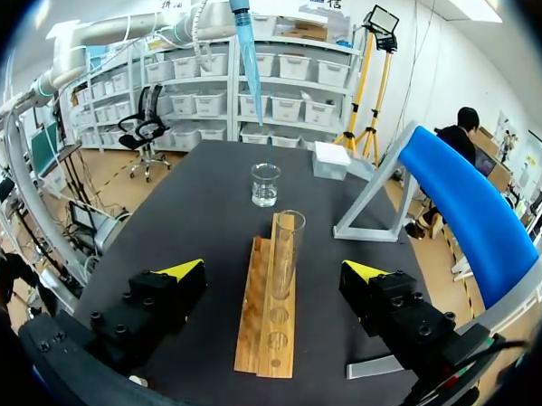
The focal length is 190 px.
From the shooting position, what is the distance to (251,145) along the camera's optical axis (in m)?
0.714

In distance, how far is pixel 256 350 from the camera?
202mm

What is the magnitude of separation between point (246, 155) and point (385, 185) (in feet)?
6.461

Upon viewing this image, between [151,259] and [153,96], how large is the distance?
187.8cm

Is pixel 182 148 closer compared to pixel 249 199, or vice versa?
pixel 249 199

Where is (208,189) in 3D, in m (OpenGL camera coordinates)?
(-0.164, 0.035, -0.484)

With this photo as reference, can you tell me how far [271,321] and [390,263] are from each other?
0.294m

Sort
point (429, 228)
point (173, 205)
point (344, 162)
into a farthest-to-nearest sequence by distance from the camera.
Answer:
1. point (429, 228)
2. point (344, 162)
3. point (173, 205)

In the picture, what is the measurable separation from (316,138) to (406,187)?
1937mm

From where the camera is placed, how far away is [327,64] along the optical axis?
1.306 m

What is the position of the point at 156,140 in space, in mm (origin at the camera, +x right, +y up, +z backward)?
(-1479, 784, -2035)

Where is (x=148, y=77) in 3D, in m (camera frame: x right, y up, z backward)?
(-1.389, 1.392, -1.465)

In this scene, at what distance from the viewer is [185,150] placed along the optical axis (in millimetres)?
2060

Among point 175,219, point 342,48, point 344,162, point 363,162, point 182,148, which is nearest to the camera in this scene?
point 175,219

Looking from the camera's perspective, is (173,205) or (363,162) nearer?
(173,205)

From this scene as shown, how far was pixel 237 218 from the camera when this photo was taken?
1.355ft

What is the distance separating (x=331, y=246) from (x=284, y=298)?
20.2cm

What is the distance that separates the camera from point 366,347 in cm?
20.6

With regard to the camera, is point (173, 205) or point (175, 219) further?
point (173, 205)

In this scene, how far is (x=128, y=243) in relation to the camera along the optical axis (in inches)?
12.63

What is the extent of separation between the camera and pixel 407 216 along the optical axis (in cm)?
156.1

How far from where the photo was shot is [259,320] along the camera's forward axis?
238 millimetres

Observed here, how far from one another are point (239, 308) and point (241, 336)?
0.051 m
